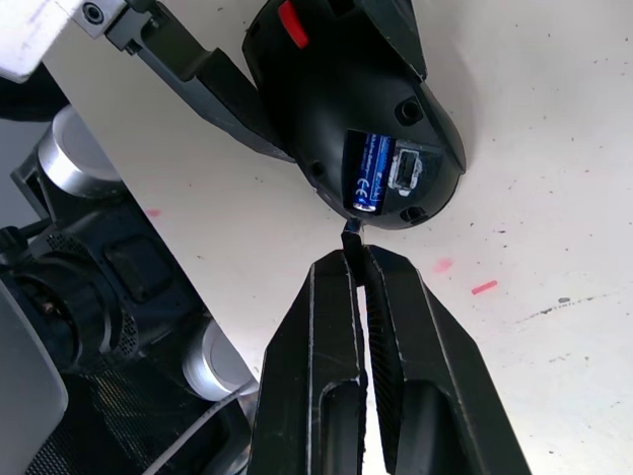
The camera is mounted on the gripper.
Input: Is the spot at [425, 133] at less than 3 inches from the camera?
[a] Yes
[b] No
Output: b
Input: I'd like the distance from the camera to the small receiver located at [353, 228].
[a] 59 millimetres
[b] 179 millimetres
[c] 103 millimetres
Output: c
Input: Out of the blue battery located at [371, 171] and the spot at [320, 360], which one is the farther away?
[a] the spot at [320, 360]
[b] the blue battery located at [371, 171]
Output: b
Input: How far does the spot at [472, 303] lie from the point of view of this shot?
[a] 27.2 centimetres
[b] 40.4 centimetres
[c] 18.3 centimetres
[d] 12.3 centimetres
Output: c
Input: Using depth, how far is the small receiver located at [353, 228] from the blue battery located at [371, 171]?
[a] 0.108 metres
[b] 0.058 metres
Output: b
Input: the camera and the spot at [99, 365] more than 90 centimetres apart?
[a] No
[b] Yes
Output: a
